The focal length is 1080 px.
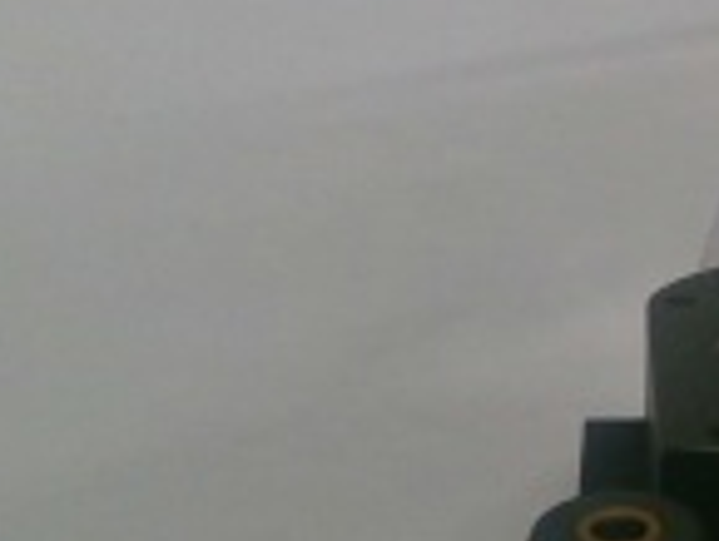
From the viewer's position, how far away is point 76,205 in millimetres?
182

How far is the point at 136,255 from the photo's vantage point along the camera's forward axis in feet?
0.577

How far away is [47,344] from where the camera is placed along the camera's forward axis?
16.7 centimetres

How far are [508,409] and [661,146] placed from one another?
60mm

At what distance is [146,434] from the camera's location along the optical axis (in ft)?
0.518

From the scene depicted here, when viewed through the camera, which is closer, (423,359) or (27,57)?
(423,359)

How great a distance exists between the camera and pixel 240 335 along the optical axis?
0.166 meters

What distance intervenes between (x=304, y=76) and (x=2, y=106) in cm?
4.8

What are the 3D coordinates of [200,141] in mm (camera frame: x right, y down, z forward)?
(-24, -21, 189)

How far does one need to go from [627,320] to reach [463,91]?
5.4 cm

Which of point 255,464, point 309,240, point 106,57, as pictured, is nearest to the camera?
point 255,464

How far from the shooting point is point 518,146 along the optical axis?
0.611 ft

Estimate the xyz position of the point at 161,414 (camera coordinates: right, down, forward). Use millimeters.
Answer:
(-26, 20, 159)

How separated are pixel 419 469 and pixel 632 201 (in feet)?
0.198

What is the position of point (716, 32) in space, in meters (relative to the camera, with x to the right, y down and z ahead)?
(0.068, -0.046, 0.202)

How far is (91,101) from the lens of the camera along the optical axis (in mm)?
194

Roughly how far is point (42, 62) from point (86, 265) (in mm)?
44

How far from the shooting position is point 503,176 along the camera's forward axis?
18.2 cm

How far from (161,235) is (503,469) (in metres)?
0.065

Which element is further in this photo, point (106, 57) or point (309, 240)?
point (106, 57)

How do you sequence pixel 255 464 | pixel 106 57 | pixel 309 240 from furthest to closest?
1. pixel 106 57
2. pixel 309 240
3. pixel 255 464

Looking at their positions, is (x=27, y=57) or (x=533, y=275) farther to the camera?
(x=27, y=57)

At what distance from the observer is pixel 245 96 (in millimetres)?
194
